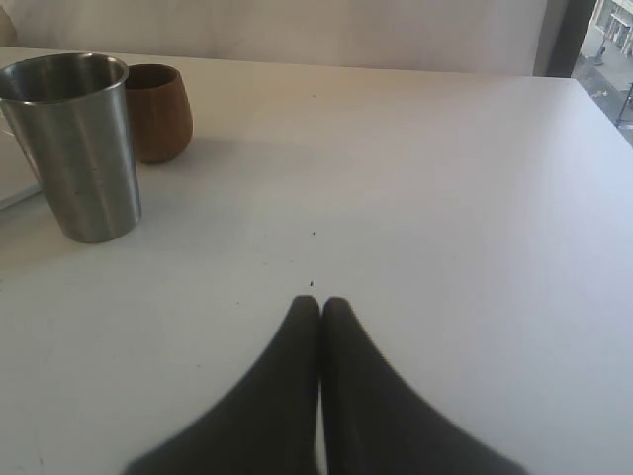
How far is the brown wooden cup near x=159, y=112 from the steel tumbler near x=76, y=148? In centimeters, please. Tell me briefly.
They're about 12.2 centimeters apart.
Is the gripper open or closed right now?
The gripper looks closed.
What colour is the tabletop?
White or pale grey
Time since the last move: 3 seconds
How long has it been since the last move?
3 seconds
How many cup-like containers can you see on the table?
Two
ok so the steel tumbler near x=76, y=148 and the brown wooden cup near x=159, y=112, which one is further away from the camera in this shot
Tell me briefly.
The brown wooden cup is the farther one.
